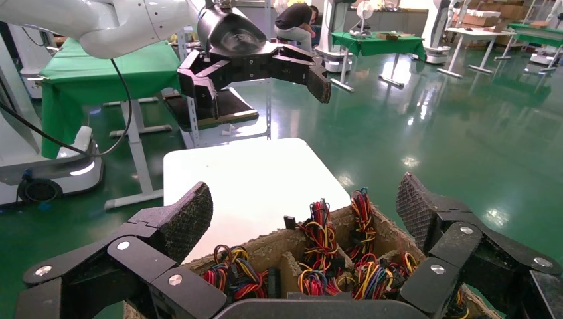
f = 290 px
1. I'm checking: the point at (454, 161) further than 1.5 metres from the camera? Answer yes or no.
yes
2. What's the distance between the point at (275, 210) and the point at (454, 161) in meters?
2.00 metres
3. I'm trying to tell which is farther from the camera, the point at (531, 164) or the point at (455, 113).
the point at (455, 113)
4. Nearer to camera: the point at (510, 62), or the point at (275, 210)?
the point at (275, 210)
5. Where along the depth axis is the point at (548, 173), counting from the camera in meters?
2.14 metres
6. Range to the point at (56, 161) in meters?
1.48 metres
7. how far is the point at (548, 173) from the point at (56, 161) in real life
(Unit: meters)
3.22 metres
